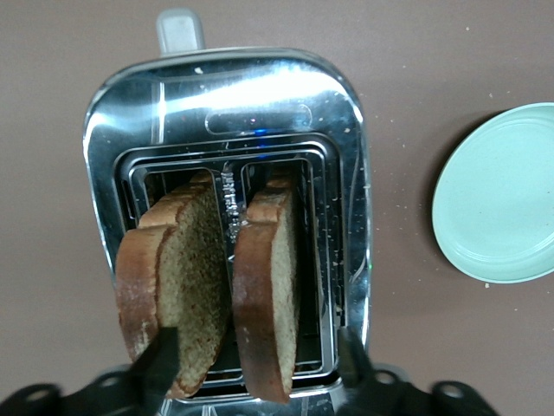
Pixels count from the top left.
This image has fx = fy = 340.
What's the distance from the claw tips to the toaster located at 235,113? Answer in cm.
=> Roughly 11.1cm.
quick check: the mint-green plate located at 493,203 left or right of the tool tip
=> Right.
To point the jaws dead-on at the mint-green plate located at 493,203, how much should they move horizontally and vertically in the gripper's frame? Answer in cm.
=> 25.2cm right, 5.3cm up.
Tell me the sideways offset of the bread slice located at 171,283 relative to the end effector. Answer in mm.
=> 42mm left.
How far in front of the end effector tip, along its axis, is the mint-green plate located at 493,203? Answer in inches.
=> Roughly 8.6in.
